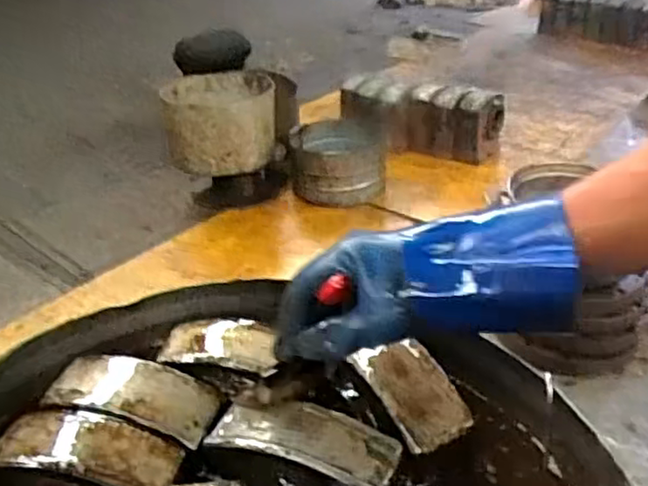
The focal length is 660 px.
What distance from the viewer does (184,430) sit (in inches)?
21.78

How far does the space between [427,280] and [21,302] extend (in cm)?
126.7

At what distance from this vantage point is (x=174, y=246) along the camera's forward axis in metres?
1.59

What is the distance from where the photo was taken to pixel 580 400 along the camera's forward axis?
3.636 ft

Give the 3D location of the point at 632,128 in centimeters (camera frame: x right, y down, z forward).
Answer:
(97.5, -36.0, 207.6)

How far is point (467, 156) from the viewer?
6.389 feet

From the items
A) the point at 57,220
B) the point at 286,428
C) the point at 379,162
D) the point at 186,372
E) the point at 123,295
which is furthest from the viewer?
the point at 379,162

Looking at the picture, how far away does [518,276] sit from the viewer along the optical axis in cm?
40.4

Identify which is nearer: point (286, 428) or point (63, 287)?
point (286, 428)

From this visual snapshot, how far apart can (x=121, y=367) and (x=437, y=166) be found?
150.1 centimetres

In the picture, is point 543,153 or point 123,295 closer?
point 123,295

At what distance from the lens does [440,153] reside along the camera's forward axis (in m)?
2.00

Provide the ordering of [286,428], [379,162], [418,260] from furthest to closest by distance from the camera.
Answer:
[379,162]
[286,428]
[418,260]

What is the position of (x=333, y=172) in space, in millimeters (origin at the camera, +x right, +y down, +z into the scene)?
(25, -192, 1793)

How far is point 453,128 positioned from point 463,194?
224 mm

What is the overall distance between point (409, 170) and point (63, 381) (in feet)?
4.71

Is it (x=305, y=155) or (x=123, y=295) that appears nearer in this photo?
(x=123, y=295)

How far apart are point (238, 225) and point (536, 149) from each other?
1.00m

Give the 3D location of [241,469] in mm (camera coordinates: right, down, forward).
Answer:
(-69, 190, 552)

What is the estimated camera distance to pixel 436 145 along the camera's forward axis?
1.99 meters

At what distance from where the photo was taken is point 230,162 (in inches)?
65.82

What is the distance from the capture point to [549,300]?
0.41m

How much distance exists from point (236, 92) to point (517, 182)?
1.03 m
